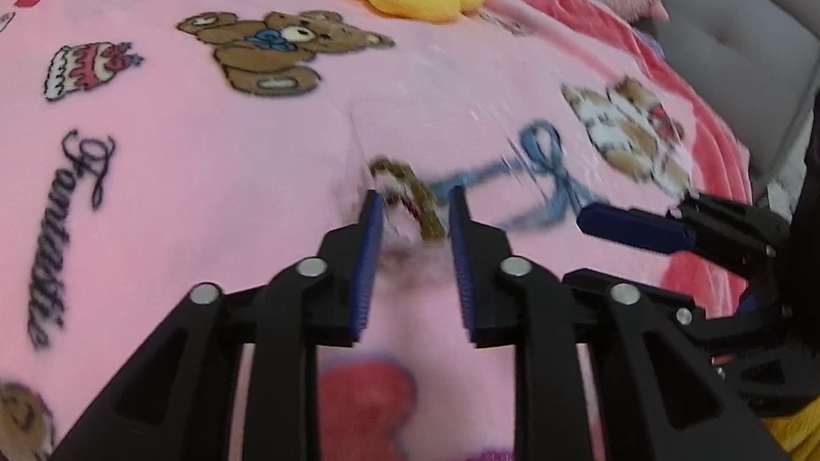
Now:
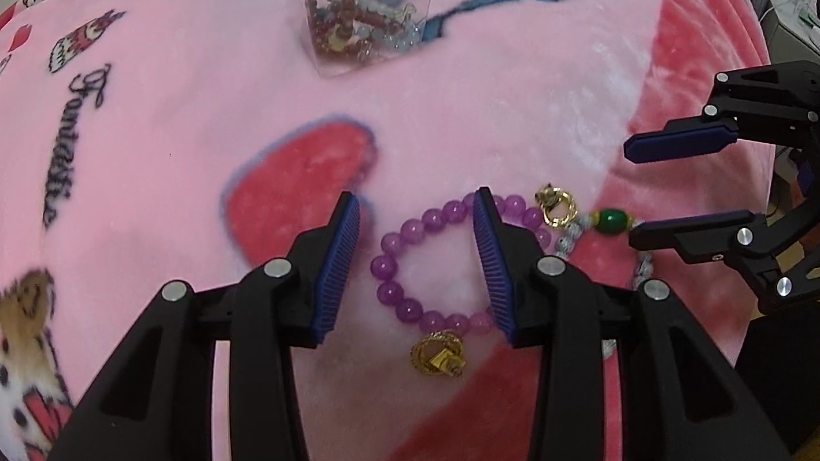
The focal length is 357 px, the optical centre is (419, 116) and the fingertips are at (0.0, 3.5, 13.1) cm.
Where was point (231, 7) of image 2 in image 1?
[267, 130]
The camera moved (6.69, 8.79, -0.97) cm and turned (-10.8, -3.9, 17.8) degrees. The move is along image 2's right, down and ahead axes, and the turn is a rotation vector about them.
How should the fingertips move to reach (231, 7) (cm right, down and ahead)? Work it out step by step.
Match in image 1: (267, 130)
Lens distortion: too large to triangulate
Depth ≈ 26.0 cm
Right of the camera ≈ -15.9 cm
Down from the camera ≈ -9.1 cm
Offset = (right, down, depth) - fingertips = (-15.9, -9.1, 26.0) - (0.0, 3.5, 13.1) = (-15.9, -12.6, 12.9) cm
Between the fingers? no
